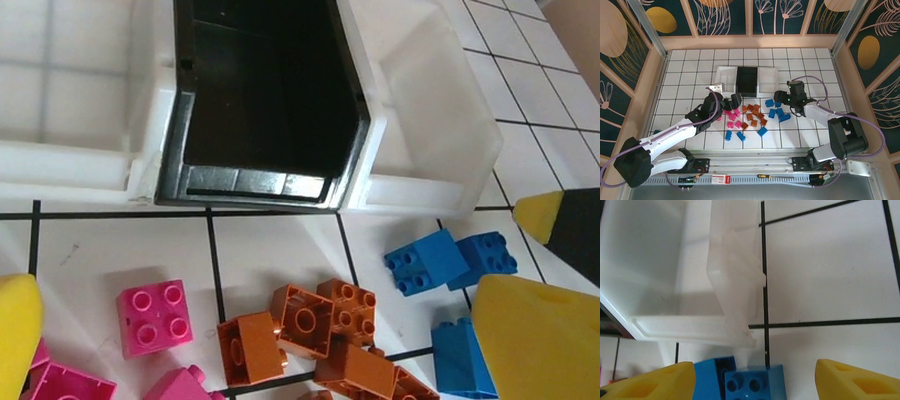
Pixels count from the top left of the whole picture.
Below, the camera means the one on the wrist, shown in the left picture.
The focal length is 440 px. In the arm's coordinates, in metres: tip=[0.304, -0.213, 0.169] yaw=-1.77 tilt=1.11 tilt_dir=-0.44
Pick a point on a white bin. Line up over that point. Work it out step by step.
White bin: at (31, 68)
Spot straight below the gripper: (115, 369)
Offset right in the picture ≈ -0.082 m
Offset up in the picture ≈ 0.164 m
Picture right, in the arm's axes = (cos(yaw), sin(yaw)) = (cos(-1.77), sin(-1.77)) = (-0.198, -0.980)
Picture up, in the arm's axes = (-sin(yaw), cos(yaw)) = (0.980, -0.198)
Move = offset right × picture right + offset up × picture up = -0.082 × (-0.198, -0.980) + 0.164 × (0.980, -0.198) = (0.177, 0.048) m
Target = tip + move = (0.304, -0.213) + (0.177, 0.048) = (0.481, -0.165) m
Distance to move = √(0.177² + 0.048²) = 0.183 m
Lined up before the move (within 0.02 m)? 0.183 ≥ 0.02, so no
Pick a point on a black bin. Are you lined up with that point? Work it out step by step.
Black bin: at (269, 80)
Spot straight below the gripper: (115, 369)
Offset right in the picture ≈ 0.084 m
Offset up in the picture ≈ 0.211 m
Picture right, in the arm's axes = (cos(yaw), sin(yaw)) = (cos(-1.77), sin(-1.77)) = (-0.198, -0.980)
Picture up, in the arm's axes = (-sin(yaw), cos(yaw)) = (0.980, -0.198)
Move = offset right × picture right + offset up × picture up = 0.084 × (-0.198, -0.980) + 0.211 × (0.980, -0.198) = (0.190, -0.124) m
Target = tip + move = (0.304, -0.213) + (0.190, -0.124) = (0.494, -0.337) m
Distance to move = √(0.190² + (-0.124)²) = 0.227 m
Lined up (within 0.02 m)? 0.227 ≥ 0.02, so no
